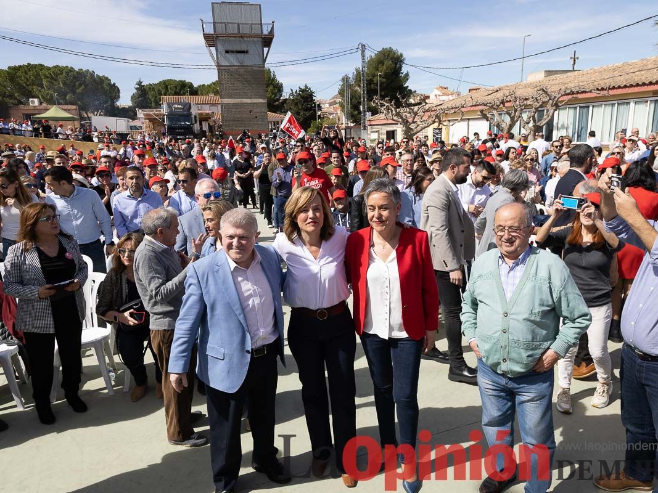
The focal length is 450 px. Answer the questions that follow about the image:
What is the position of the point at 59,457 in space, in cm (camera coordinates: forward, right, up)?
(329, -194, -153)

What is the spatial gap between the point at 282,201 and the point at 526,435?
7505 millimetres

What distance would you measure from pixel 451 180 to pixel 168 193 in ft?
15.9

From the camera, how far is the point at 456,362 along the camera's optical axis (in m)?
4.10

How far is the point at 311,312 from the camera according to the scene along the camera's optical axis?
9.05ft

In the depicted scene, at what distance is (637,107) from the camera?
56.8ft

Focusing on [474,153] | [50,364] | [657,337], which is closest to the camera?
[657,337]

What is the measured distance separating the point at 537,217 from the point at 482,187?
0.74 metres

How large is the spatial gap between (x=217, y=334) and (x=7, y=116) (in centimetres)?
7089

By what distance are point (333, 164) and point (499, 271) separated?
21.3 feet

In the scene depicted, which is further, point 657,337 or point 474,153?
point 474,153

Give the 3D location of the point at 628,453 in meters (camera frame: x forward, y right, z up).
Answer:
(2.65, 1.82, -1.26)

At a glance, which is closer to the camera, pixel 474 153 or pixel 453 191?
pixel 453 191

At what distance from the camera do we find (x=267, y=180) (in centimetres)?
1146

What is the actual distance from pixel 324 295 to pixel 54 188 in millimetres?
3957

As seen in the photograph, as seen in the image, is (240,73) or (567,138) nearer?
(567,138)

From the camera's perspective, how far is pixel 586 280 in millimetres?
3414

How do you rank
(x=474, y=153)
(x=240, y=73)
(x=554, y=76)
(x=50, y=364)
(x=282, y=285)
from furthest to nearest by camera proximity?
(x=240, y=73) > (x=554, y=76) > (x=474, y=153) > (x=50, y=364) > (x=282, y=285)

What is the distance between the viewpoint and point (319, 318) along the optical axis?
2742 millimetres

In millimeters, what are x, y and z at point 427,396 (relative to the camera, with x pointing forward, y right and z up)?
(3861, 855, -1306)

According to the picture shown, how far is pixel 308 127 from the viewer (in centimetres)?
6000

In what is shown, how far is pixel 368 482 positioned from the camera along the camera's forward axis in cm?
288

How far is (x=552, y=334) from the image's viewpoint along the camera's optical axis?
2.40 metres
